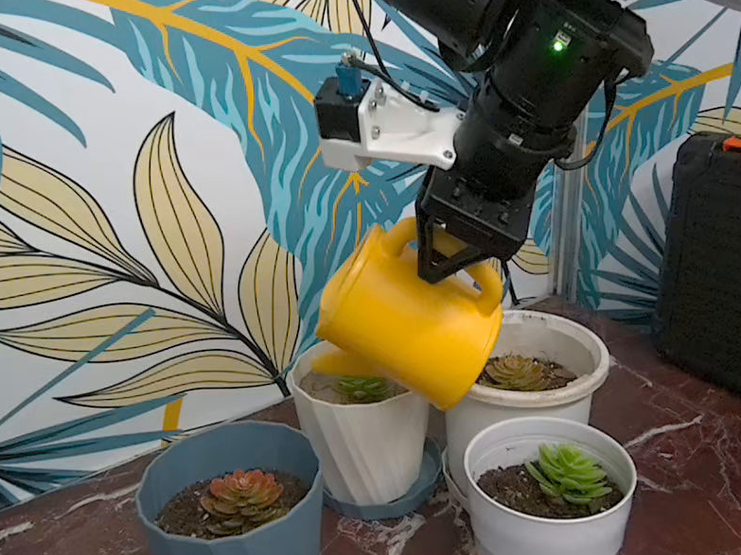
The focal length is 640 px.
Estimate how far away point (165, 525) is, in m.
0.48
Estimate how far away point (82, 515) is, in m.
0.63
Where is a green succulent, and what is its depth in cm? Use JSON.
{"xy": [568, 476], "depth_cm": 49.2}
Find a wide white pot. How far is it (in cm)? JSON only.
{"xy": [365, 436], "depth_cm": 57.2}
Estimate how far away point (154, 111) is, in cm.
66.0
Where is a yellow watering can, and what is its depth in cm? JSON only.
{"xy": [422, 330], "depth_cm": 46.3}
